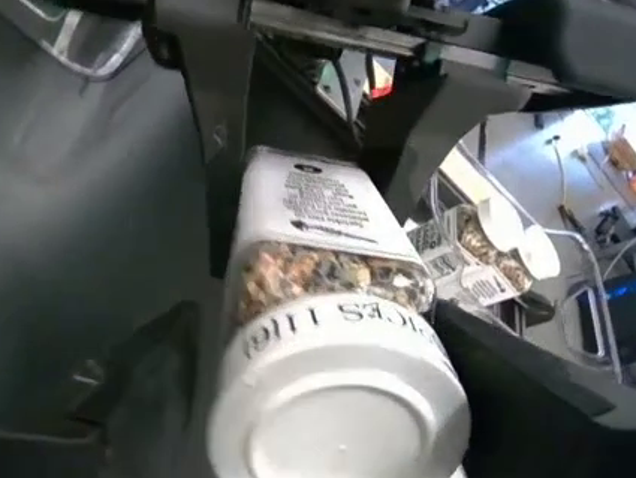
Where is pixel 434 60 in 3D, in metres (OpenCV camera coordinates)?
(0.036, -0.055, 0.155)

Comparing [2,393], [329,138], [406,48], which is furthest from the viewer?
[329,138]

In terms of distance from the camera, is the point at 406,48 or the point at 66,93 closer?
the point at 406,48

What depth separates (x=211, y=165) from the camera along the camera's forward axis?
0.14 m

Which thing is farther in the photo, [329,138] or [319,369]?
[329,138]

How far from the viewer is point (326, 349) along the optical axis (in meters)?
0.07

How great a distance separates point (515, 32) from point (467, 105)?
0.03 meters

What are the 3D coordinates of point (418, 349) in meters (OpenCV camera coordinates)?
(0.015, 0.017, 0.077)

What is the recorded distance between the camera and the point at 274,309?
3.33 inches

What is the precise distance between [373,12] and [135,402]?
123 mm

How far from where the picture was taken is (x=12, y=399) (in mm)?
209

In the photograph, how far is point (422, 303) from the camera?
0.312 ft

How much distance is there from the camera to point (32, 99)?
0.893 feet

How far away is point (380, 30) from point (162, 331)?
0.359 ft

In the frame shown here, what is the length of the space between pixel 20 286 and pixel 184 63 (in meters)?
0.17

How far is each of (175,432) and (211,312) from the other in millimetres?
231

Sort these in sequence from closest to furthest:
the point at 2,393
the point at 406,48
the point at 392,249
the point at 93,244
the point at 392,249, the point at 406,48, the point at 2,393, the point at 93,244

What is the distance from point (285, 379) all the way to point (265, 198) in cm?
5.2

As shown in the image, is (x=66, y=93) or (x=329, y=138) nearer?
(x=66, y=93)

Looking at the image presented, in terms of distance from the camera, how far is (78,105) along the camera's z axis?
0.29 metres

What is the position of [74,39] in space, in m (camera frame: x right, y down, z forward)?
(-0.158, -0.129, 0.301)

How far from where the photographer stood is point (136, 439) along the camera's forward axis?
0.202 feet

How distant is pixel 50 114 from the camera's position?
0.28 m
